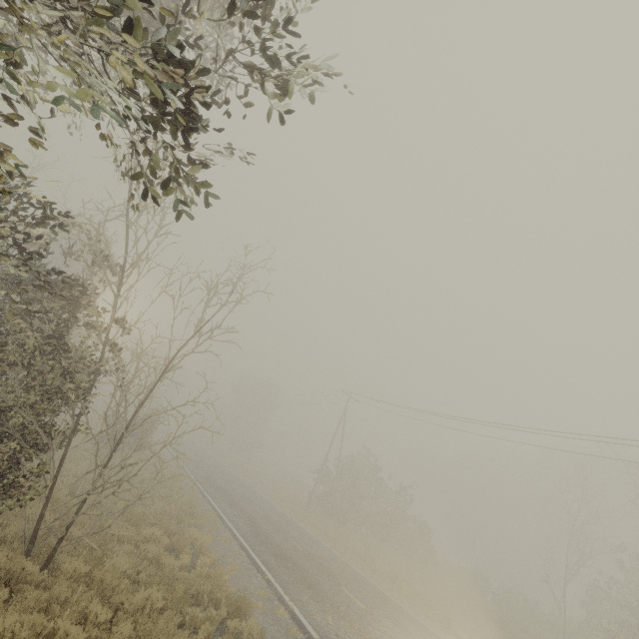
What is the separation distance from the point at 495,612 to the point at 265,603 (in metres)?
19.8

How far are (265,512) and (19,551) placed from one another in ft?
53.4

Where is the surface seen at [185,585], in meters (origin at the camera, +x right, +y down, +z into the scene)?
(-3.43, 6.80, 8.16)

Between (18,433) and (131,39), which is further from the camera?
(18,433)

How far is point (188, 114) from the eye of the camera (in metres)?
2.68

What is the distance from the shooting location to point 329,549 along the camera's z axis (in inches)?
762

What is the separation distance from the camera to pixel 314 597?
11.5m

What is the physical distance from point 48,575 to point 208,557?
17.8 ft

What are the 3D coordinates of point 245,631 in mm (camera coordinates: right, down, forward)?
(-1736, 7282, 7457)

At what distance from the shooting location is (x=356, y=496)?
94.3 feet

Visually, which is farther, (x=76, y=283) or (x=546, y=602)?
(x=546, y=602)

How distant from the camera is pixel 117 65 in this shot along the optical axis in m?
2.06

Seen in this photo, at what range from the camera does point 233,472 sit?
34562 mm

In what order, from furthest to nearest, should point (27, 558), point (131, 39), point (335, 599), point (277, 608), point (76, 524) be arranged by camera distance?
1. point (335, 599)
2. point (277, 608)
3. point (76, 524)
4. point (27, 558)
5. point (131, 39)

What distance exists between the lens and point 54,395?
7445 millimetres

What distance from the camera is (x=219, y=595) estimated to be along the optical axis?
29.3ft

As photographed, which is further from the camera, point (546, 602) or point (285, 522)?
point (546, 602)

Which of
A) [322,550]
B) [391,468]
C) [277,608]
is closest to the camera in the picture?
[277,608]

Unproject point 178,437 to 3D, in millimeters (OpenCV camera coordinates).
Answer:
(-3793, 3177, 8578)

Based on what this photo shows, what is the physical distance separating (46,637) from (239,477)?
2888cm
